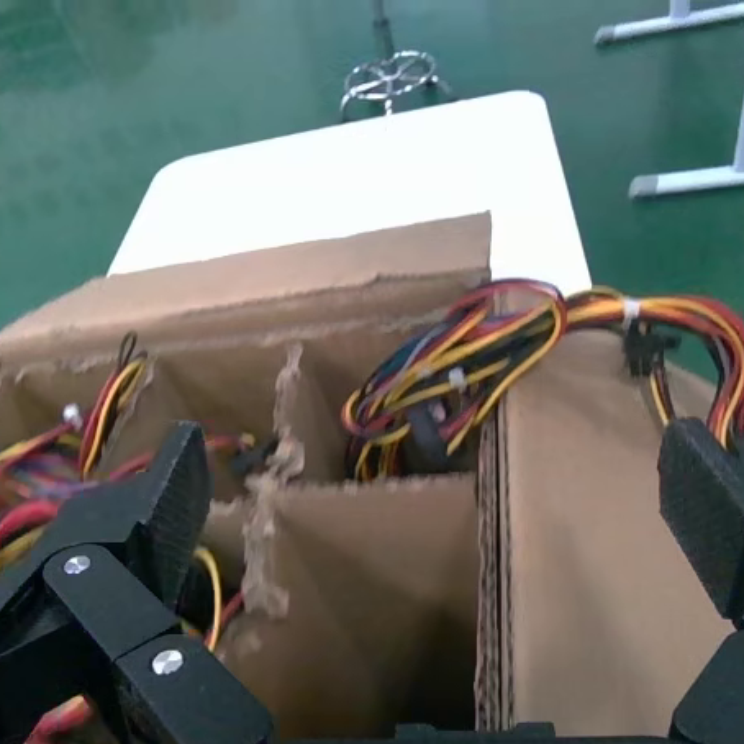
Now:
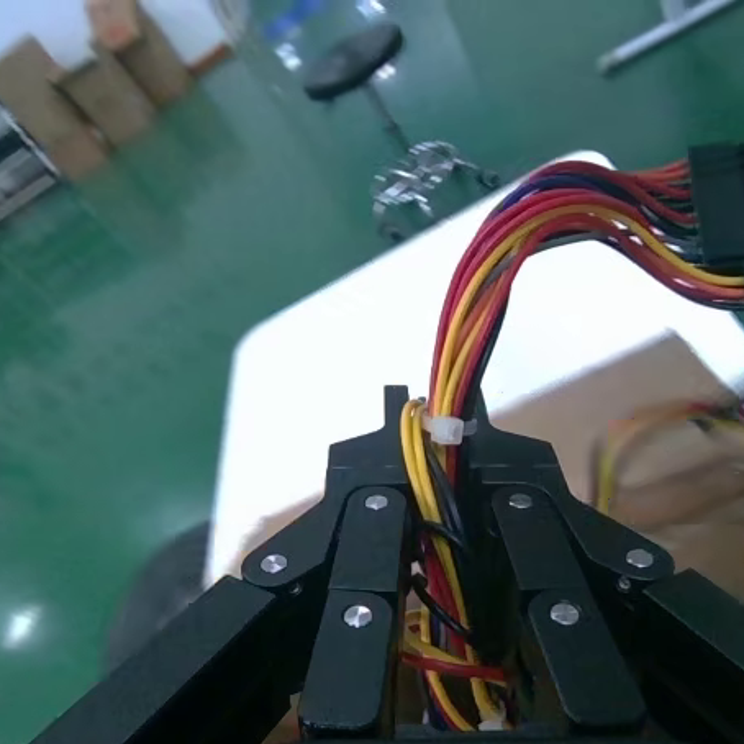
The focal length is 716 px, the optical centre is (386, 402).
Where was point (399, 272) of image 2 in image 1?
[326, 147]
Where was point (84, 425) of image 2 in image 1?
out of view
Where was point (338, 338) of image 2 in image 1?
[251, 189]
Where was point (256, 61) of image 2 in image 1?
out of view
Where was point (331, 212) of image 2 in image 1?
[299, 90]
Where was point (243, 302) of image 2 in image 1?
[184, 150]
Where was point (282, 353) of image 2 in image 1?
[195, 188]
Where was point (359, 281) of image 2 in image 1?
[288, 144]
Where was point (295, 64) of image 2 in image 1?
out of view
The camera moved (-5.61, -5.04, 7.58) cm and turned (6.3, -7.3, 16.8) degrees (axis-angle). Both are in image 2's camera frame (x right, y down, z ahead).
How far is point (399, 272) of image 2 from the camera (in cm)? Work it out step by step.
In image 1: (326, 147)
Lens distortion: small
Without the rotation = (326, 147) rotated by (-6.3, 7.3, -16.8) degrees = (359, 247)
Parallax in x = 359 − 399 = -40 px
Pixels from centre = 359 − 386 = -27 px
Depth = (focal length × move right − pixels from centre × move ahead) / parallax = (716 × (-5.61) − (-27) × 7.58) / (-40) = (-4016.76 − (-204.66)) / (-40) = -3812.1 / (-40) = 95.3 cm
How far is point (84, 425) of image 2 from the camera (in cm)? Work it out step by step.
In image 1: out of view, so can't triangulate
Depth by eye ≈ 284.1 cm
